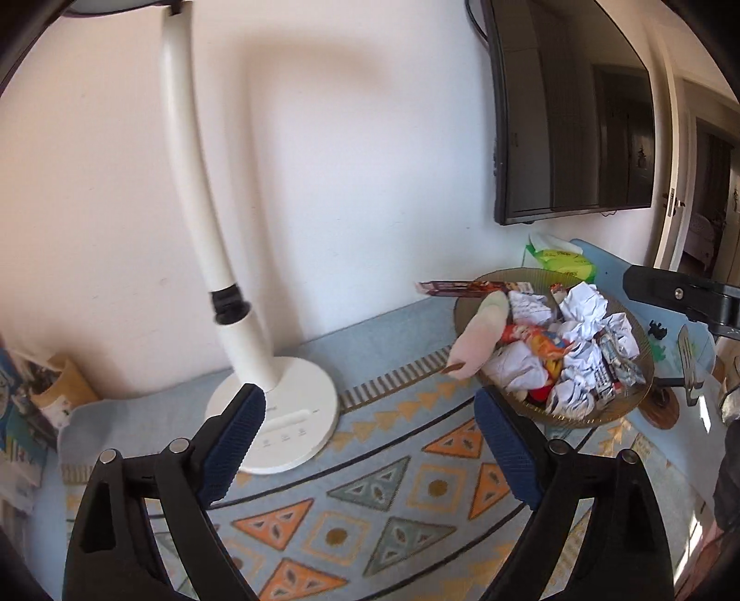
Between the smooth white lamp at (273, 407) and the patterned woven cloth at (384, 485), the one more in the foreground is the patterned woven cloth.
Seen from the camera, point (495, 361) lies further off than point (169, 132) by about 10.3 cm.
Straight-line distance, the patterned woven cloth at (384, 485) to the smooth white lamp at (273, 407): 14.3 cm.
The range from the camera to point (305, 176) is 28.6 cm.
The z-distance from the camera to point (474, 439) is 25.0 cm.
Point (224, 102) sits 20.5 cm from the camera.
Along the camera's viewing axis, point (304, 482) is 22.7 cm out.
